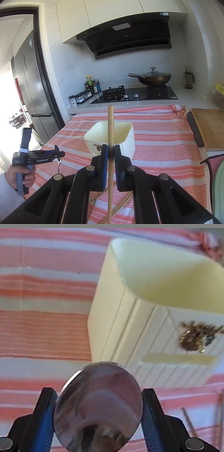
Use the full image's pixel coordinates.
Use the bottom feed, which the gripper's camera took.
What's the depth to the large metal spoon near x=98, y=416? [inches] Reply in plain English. The camera is separated from the large metal spoon near x=98, y=416 by 4.3 in.
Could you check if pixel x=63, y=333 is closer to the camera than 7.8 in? No.
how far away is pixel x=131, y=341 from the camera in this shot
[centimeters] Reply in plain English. The camera is separated from pixel x=131, y=341 by 23.7 cm.
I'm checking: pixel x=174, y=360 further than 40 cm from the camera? No.
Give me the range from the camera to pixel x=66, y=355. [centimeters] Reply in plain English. The camera sees pixel x=66, y=355 at a depth of 30.3 cm.
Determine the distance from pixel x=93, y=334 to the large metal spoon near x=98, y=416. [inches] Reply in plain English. The distance from pixel x=93, y=334 to the large metal spoon near x=98, y=416 is 8.3 in.
